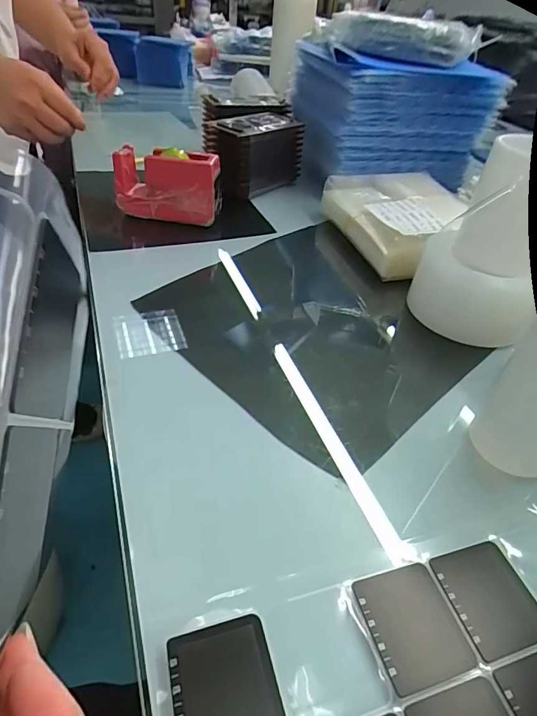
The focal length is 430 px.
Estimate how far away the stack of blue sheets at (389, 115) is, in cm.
72.2
